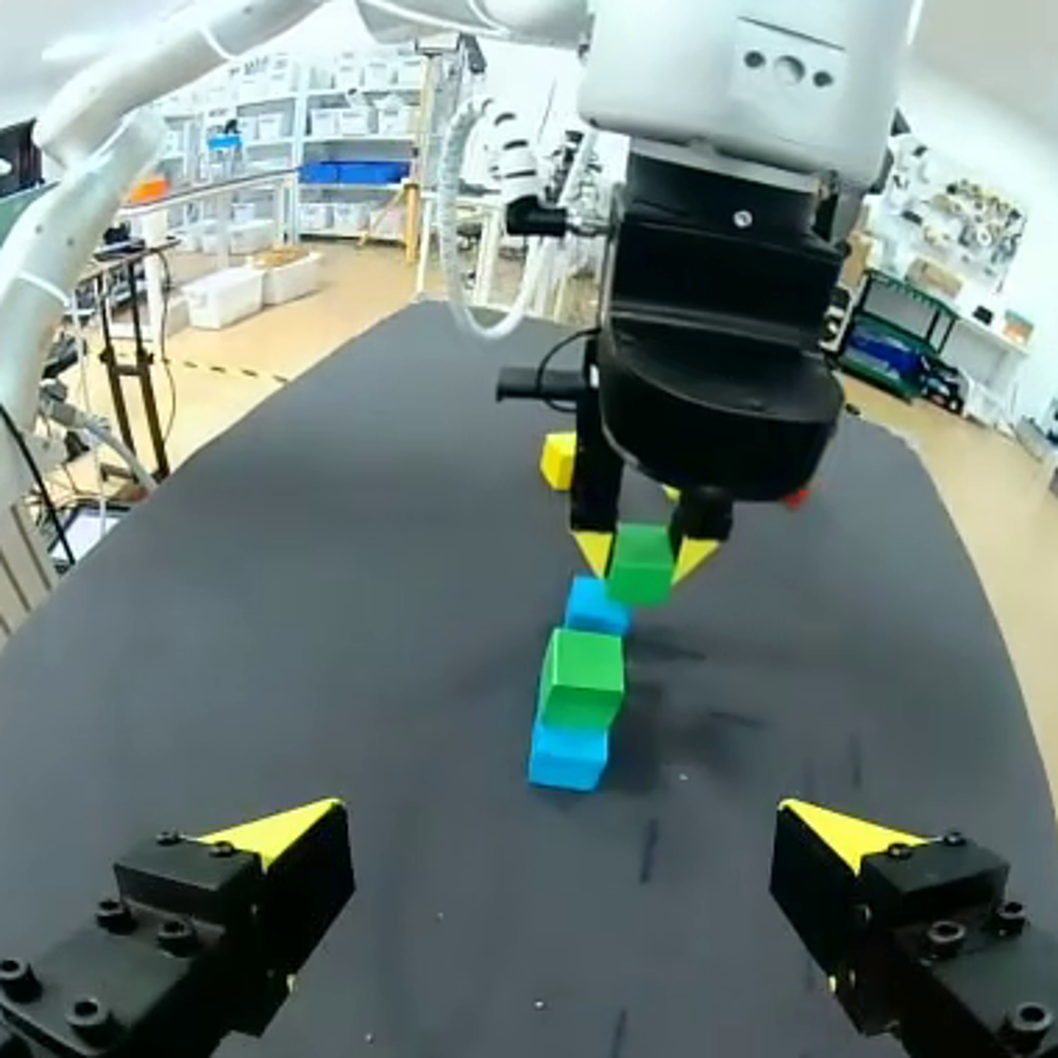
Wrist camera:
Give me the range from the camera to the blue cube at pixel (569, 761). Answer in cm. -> 24.4 cm.
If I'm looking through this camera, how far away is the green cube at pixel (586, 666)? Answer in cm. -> 23.7 cm.
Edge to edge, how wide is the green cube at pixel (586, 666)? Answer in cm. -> 3.2 cm.
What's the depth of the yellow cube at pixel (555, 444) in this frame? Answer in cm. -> 41.4 cm.
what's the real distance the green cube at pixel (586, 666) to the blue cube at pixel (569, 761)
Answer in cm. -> 4.3 cm.
